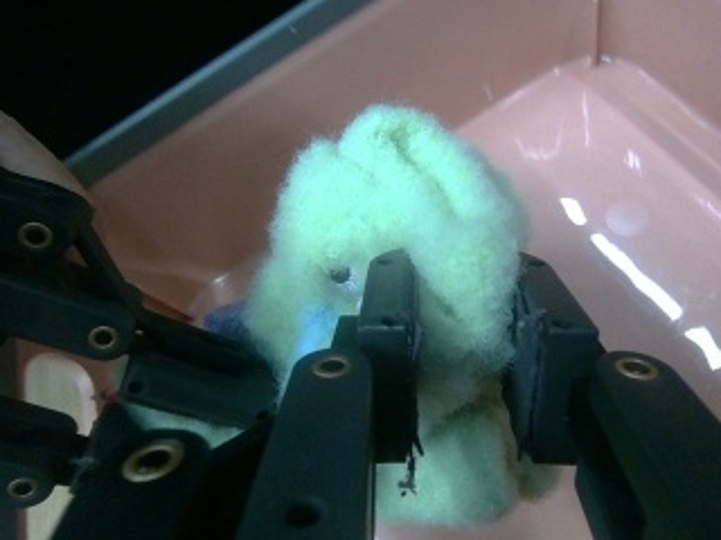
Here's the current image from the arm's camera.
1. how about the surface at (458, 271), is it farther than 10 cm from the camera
Nope.
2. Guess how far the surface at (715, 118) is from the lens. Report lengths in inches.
7.0 in.
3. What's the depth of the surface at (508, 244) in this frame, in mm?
86 mm.
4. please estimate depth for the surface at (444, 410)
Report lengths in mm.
87 mm.
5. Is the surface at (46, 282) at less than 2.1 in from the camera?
Nope.
